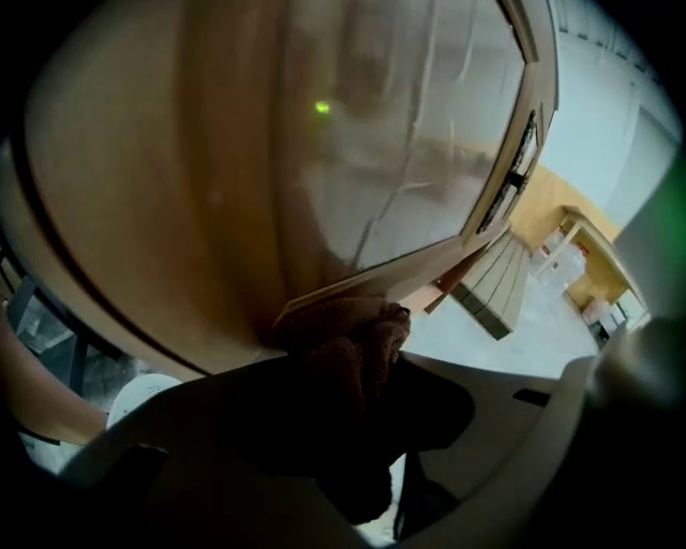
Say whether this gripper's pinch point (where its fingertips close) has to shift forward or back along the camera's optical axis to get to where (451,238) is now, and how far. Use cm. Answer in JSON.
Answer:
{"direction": "forward", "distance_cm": 2.8}

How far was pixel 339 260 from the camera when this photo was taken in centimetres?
7.9

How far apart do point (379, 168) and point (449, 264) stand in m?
0.169

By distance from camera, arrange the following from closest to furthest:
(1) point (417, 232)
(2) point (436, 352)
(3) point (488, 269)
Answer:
(1) point (417, 232) → (2) point (436, 352) → (3) point (488, 269)

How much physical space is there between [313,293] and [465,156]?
0.128 metres

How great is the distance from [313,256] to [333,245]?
0.034 feet

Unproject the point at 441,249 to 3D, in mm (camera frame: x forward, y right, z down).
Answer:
(137, 88, -22)

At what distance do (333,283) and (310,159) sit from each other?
0.243ft

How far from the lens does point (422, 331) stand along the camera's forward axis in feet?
1.918

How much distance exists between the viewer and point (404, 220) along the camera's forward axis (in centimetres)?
8.5

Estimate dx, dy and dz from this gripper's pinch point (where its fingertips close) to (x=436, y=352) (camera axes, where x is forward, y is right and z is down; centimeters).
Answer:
(43.6, 34.7, 25.7)

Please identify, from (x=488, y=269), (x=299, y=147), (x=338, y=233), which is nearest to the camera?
(x=299, y=147)

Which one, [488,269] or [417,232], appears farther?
[488,269]

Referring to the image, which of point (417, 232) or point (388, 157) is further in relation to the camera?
point (417, 232)

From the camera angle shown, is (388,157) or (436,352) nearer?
(388,157)

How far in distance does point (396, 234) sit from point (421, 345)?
0.606m

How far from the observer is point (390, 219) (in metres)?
0.079

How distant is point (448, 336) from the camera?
596 millimetres

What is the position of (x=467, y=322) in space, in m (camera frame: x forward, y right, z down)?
(0.656, 0.589, 0.240)

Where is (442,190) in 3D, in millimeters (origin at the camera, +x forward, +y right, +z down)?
(84, 59, -50)

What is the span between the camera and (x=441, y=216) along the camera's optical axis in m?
0.102

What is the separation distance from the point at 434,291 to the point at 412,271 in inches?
18.46

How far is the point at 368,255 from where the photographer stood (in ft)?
0.294

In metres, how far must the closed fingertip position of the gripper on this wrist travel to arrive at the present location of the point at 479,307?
0.776

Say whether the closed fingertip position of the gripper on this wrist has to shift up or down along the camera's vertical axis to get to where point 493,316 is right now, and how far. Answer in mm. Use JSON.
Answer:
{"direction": "down", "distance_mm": 140}

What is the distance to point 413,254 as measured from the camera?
114 mm

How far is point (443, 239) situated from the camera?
129 mm
